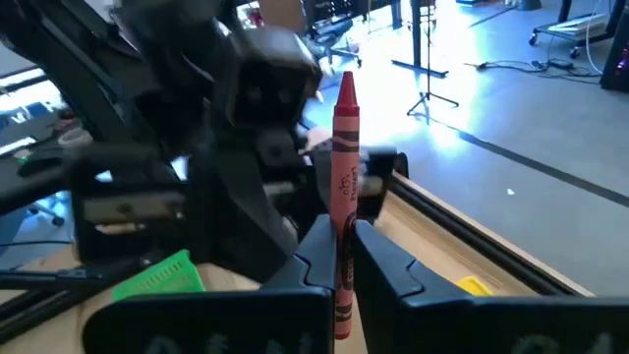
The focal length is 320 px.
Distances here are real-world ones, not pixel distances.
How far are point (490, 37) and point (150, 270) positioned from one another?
159.77 inches

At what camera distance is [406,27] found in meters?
4.049

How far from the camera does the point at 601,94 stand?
2257 millimetres

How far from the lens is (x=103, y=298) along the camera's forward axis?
511 millimetres

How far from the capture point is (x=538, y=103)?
2324 mm

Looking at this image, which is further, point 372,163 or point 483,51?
point 483,51

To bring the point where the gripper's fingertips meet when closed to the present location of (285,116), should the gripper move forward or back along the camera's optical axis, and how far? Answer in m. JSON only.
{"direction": "forward", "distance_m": 0.072}

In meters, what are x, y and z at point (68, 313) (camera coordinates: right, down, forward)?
(-0.402, 0.216, 0.502)

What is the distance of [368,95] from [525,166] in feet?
5.098

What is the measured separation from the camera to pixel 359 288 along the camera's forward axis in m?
0.087

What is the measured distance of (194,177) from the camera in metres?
0.144

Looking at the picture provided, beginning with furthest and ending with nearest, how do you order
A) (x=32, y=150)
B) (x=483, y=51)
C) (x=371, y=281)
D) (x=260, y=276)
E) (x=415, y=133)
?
(x=483, y=51)
(x=415, y=133)
(x=32, y=150)
(x=260, y=276)
(x=371, y=281)

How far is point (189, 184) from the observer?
0.145m

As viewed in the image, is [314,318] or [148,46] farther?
[148,46]

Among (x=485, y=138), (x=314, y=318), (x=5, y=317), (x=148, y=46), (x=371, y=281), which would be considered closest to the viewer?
(x=314, y=318)

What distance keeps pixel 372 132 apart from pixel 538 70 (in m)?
1.619

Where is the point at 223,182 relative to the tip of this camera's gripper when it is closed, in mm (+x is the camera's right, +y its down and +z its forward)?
(-53, -16, 32)

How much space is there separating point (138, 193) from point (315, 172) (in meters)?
0.087

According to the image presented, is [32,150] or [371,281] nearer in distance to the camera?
[371,281]

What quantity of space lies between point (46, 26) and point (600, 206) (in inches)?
79.45

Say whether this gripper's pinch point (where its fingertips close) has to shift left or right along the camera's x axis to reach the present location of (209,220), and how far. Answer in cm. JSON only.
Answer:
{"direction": "left", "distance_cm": 6.3}

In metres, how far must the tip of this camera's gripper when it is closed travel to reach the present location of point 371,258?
0.033

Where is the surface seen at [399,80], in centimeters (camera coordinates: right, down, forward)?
(77.8, -95.6, 313.4)

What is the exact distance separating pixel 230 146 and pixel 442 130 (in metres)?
2.344

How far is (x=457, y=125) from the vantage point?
229.9cm

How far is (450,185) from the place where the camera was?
71.89 inches

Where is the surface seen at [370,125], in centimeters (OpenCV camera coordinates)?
(39.6, -41.5, 255.3)
